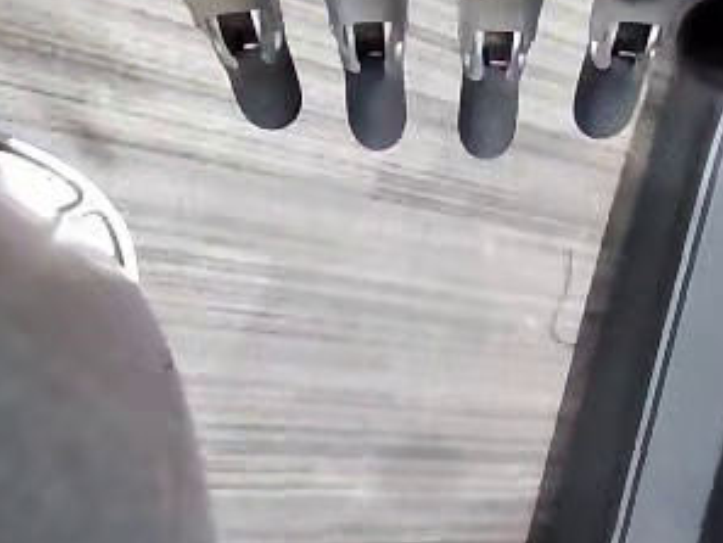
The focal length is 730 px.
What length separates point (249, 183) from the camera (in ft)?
2.00

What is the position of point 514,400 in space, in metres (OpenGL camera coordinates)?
(0.158, -0.132, -0.732)

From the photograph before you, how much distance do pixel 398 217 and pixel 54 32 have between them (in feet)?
0.93

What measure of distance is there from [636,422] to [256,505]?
0.36m

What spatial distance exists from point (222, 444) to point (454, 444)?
22.4 centimetres

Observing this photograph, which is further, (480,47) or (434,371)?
(434,371)

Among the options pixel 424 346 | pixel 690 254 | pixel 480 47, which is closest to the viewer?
pixel 480 47

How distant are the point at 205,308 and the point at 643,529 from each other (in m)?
0.44

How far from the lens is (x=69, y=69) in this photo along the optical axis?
556 millimetres

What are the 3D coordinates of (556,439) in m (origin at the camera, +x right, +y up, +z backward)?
(0.209, -0.180, -0.758)

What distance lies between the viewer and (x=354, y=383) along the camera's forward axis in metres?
0.67

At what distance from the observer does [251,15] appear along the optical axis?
13.5 cm

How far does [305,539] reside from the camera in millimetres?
691

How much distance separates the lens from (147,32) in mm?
567

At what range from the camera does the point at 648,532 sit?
65.3 cm

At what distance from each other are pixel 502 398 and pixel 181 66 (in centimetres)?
41.6

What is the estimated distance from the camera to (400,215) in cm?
65.3

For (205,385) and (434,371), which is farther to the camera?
(434,371)

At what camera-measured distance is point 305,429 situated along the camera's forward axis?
66.6cm

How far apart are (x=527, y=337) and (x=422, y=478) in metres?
0.17

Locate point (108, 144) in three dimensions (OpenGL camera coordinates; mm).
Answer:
(-178, 89, -571)

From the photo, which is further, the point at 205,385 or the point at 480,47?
the point at 205,385

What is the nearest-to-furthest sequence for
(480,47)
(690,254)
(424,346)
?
(480,47)
(690,254)
(424,346)
